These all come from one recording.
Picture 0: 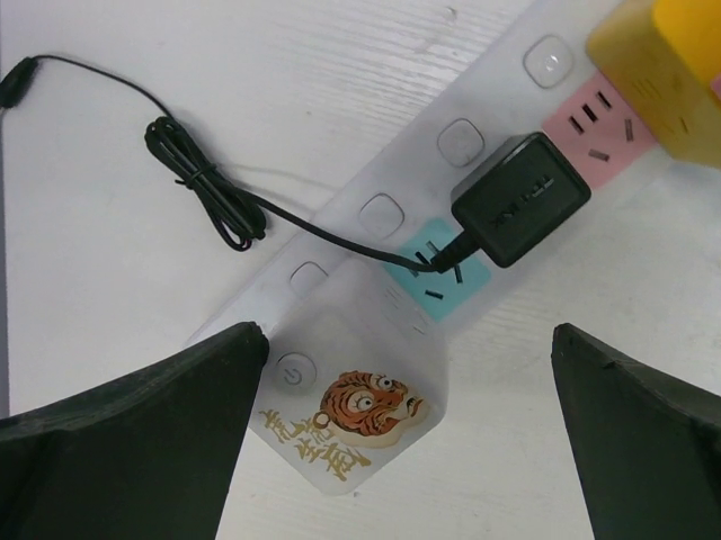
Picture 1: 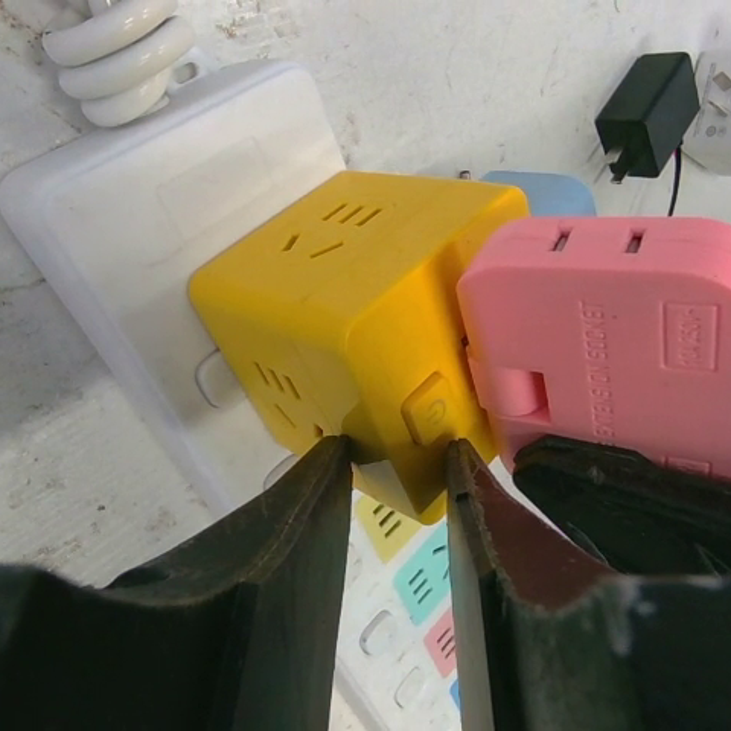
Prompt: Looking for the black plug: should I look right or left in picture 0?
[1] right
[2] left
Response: 1

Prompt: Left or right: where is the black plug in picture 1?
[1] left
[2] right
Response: 2

